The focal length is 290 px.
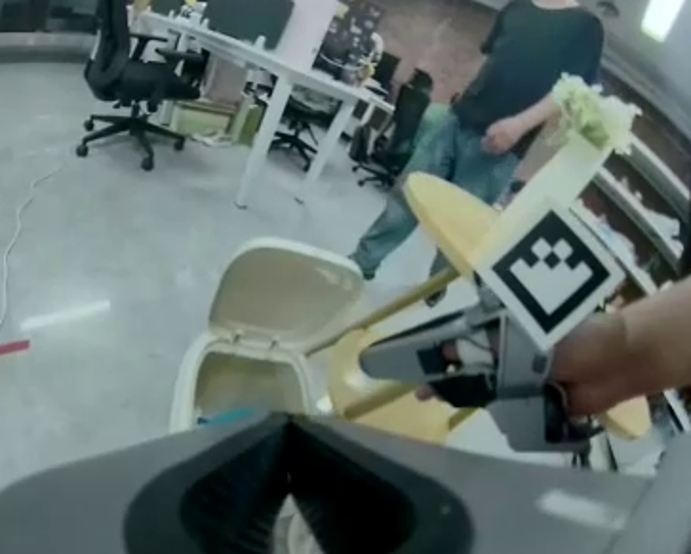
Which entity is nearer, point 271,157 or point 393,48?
point 271,157

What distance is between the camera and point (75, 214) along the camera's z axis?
80.8cm

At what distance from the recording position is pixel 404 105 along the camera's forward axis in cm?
231.7

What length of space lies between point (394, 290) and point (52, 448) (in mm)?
1616

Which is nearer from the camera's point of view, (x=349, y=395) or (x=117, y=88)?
(x=349, y=395)

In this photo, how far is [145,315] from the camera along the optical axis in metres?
0.75

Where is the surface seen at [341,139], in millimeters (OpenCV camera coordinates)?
(-4, -1964, 3923)

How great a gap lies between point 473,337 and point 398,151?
2638mm

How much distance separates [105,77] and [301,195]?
4.221ft

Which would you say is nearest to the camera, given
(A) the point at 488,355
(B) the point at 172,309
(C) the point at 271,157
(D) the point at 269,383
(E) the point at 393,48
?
(A) the point at 488,355

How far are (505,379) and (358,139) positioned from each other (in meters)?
3.60

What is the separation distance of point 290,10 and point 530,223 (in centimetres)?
137.3

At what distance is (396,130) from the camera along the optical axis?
8.049 feet

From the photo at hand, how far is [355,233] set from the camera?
1919 millimetres

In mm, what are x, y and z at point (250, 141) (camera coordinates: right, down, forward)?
(-747, -1122, 2129)

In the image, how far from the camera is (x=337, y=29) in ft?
3.57

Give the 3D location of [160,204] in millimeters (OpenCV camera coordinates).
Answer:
(-837, -340, 1119)

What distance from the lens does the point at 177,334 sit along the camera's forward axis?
0.78 metres

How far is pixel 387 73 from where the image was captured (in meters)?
3.25

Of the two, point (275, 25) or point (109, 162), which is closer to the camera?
point (275, 25)

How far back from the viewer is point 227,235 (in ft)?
4.02

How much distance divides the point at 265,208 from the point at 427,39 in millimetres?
3589

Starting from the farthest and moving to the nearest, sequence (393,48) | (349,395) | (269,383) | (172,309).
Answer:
(393,48) > (172,309) > (349,395) > (269,383)
